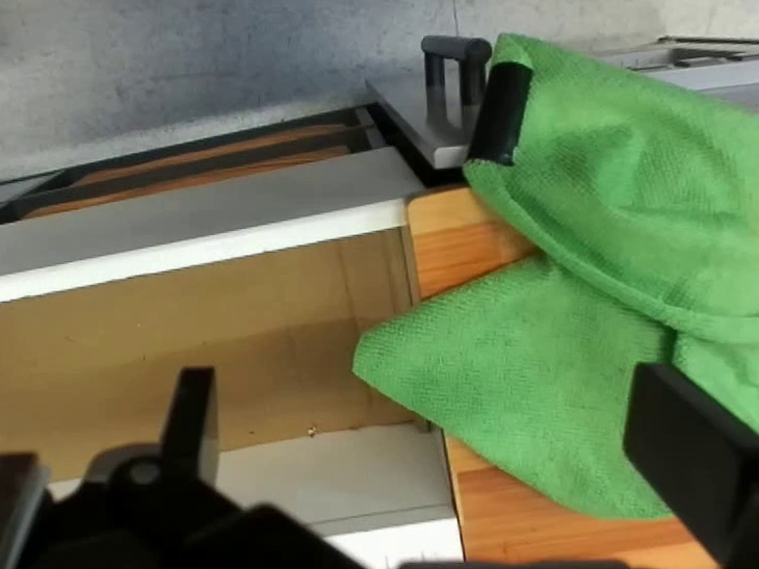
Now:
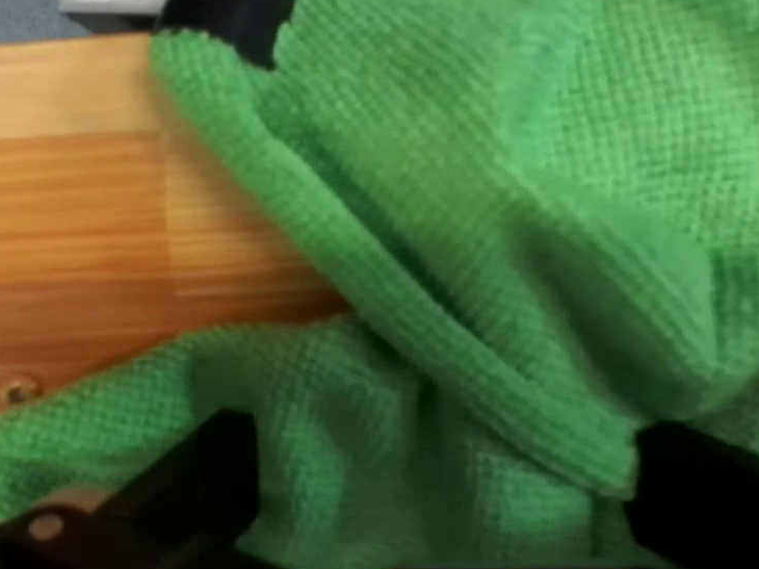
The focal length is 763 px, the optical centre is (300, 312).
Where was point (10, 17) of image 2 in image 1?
[159, 20]
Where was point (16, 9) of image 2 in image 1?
[162, 13]
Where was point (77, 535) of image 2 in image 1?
on the gripper
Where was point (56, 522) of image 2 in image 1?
on the gripper
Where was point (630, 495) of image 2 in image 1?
on the gripper
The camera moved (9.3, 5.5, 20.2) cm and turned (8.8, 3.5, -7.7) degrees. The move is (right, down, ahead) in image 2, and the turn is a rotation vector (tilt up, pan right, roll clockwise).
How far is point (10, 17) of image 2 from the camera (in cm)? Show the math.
In image 1: (159, 20)
Lens distortion: small
Corrected for the turn = (159, 20) rotated by (-8.8, -3.5, 7.7) degrees = (150, 127)
Disparity in x = 150 − 10 = 140 px
Pixels from centre = 150 − 300 = -150 px
Depth = (focal length × move right − pixels from centre × move ahead) / disparity = (763 × 9.3 − (-150) × 20.2) / 140 = (7095.9 − (-3030)) / 140 = 10125.9 / 140 = 72.3 cm
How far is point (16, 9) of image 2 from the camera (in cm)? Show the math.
In image 1: (162, 13)
Lens distortion: small
Corrected for the turn = (162, 13) rotated by (-8.8, -3.5, 7.7) degrees = (154, 121)
Disparity in x = 154 − 16 = 138 px
Pixels from centre = 154 − 300 = -146 px
Depth = (focal length × move right − pixels from centre × move ahead) / disparity = (763 × 9.3 − (-146) × 20.2) / 138 = (7095.9 − (-2949.2)) / 138 = 10045.1 / 138 = 72.8 cm
